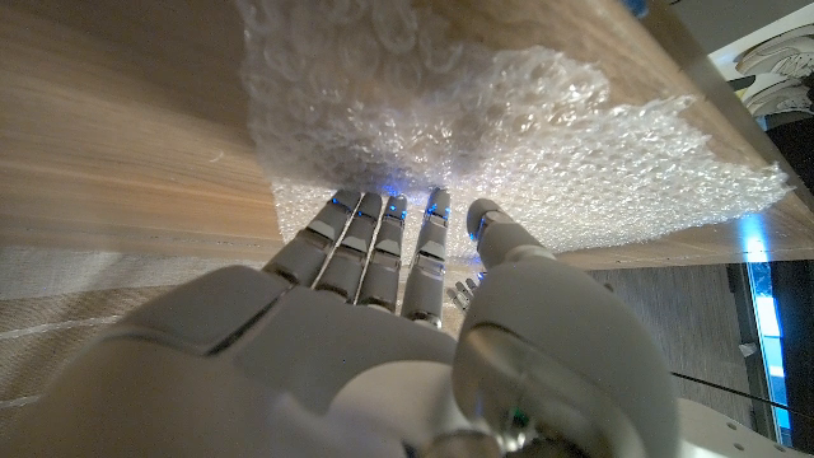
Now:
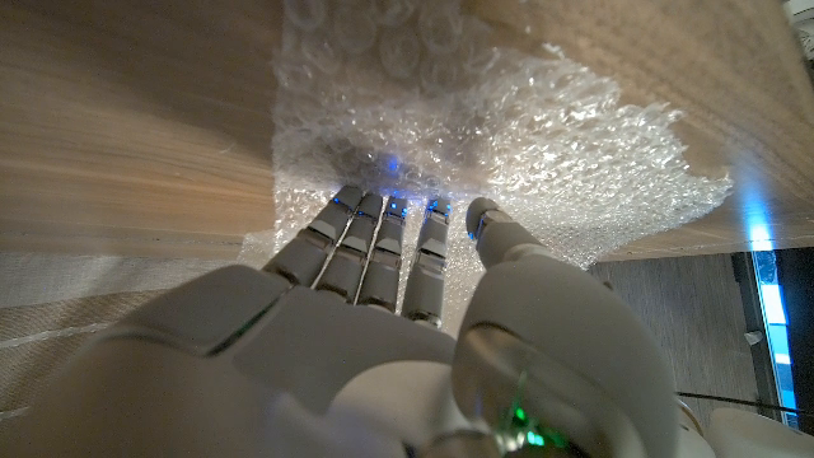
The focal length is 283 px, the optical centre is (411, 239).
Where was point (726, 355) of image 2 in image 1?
[721, 366]
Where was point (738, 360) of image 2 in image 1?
[732, 372]
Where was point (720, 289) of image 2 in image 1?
[715, 300]
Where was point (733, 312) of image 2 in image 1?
[728, 323]
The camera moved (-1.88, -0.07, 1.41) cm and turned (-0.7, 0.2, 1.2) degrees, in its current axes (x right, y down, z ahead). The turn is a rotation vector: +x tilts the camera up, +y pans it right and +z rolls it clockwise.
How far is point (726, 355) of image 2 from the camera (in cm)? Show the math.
Same point in image 1: (721, 366)
Lens distortion: small, but non-square pixels can throw off triangulation
Depth ≈ 146.4 cm
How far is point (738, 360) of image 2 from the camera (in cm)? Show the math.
Same point in image 1: (732, 372)
Lens distortion: small, but non-square pixels can throw off triangulation
Depth ≈ 143.9 cm
